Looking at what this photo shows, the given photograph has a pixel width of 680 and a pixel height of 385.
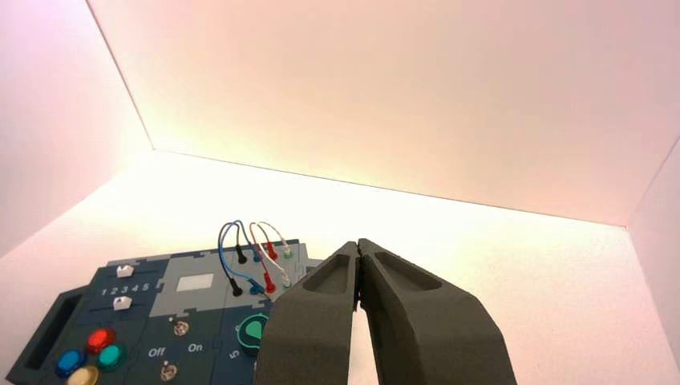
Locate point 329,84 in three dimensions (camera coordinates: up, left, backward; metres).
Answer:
(0.199, 0.017, -0.640)

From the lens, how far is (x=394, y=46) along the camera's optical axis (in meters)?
0.557

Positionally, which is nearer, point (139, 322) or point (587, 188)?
point (139, 322)

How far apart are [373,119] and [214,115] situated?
385mm

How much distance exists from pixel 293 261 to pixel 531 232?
1.392ft

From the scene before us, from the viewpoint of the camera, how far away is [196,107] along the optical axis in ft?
2.625

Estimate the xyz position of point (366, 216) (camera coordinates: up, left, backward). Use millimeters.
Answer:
(-50, -56, -669)

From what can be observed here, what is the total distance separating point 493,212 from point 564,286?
183 mm

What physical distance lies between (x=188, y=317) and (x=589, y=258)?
2.013ft

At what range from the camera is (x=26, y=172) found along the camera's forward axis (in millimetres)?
681

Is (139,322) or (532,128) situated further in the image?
(532,128)

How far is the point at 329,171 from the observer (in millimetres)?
765

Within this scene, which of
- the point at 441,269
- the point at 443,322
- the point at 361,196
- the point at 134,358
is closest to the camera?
the point at 443,322

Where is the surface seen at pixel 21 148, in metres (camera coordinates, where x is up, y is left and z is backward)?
(0.082, 0.625, -0.667)

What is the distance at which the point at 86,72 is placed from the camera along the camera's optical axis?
2.466ft

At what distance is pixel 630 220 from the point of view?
0.585m

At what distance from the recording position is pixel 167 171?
0.856m

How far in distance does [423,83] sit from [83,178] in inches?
30.81

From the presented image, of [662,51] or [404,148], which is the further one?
[404,148]

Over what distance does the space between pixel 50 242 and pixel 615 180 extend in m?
1.050

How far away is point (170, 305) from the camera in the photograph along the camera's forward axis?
0.450 metres

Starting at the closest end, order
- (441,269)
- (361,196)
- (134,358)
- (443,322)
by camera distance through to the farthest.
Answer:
(443,322) < (134,358) < (441,269) < (361,196)

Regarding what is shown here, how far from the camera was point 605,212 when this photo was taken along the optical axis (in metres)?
0.599
